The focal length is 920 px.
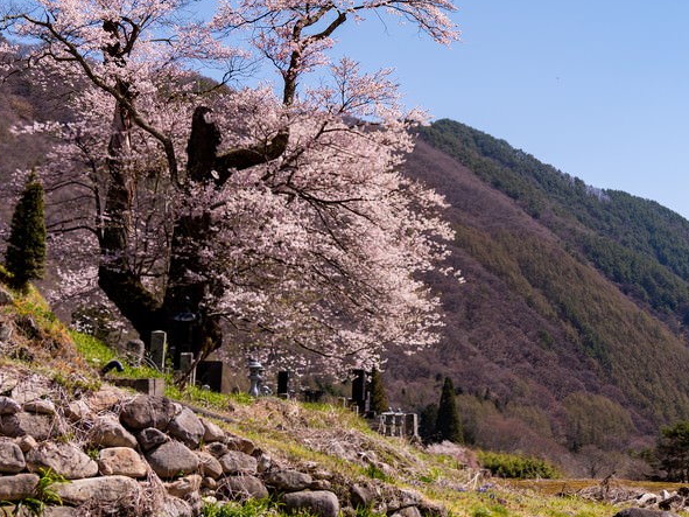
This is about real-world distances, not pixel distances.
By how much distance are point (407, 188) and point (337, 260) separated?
375cm

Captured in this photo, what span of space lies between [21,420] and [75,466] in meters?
0.66

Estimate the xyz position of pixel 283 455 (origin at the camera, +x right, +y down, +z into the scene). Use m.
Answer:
(-0.66, 2.46, 12.67)

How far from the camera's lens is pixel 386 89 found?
21191mm

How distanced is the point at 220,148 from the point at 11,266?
4.83 meters

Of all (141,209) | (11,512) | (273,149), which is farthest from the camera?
(141,209)

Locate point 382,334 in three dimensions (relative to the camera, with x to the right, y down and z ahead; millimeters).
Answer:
(1050, 1785, 23178)

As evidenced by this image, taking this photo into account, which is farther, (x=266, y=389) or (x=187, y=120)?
(x=266, y=389)

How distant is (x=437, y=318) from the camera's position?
25.4 meters

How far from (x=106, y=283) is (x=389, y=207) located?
6.13 meters

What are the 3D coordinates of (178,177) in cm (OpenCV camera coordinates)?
(-333, -178, 2060)

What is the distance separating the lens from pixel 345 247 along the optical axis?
21436 millimetres

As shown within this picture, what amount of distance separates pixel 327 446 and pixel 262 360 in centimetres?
902

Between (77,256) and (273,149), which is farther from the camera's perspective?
(77,256)

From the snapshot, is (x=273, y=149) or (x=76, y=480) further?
(x=273, y=149)

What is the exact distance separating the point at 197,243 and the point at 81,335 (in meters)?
2.87

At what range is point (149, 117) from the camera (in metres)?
22.9

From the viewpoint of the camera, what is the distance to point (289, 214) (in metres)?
20.4

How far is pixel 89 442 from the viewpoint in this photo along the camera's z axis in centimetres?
1042

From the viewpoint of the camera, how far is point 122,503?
1008 cm

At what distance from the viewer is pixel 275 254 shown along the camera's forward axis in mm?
20719

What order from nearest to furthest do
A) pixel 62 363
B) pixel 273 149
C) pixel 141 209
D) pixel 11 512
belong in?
pixel 11 512 → pixel 62 363 → pixel 273 149 → pixel 141 209

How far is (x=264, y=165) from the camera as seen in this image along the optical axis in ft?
69.0
